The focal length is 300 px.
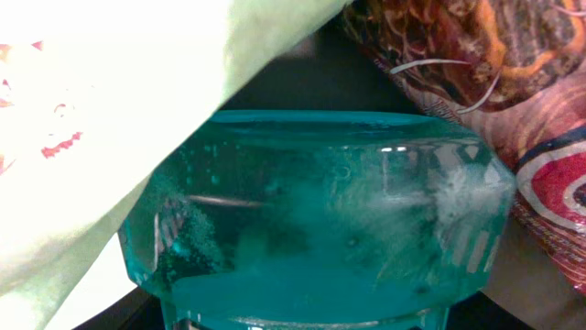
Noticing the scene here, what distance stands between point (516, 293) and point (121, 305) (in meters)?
0.154

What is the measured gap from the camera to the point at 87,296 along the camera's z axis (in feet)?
0.422

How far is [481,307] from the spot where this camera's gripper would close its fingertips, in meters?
0.053

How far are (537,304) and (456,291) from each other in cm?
10.8

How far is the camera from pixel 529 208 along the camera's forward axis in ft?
0.240

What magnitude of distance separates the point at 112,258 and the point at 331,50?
119 millimetres

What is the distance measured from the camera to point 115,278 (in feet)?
0.413

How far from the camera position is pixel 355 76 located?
9.7 centimetres

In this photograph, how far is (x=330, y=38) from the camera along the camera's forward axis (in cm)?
9.3

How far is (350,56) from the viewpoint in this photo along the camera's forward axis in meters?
0.095

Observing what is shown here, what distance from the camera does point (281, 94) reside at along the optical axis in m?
0.099

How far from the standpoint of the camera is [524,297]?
131 mm

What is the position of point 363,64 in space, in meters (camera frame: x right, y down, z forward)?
(0.022, -0.032, 0.096)

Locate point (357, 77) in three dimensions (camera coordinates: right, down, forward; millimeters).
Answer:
(20, -29, 97)

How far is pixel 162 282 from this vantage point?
0.198 feet

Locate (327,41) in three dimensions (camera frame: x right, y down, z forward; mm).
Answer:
(10, -39, 94)
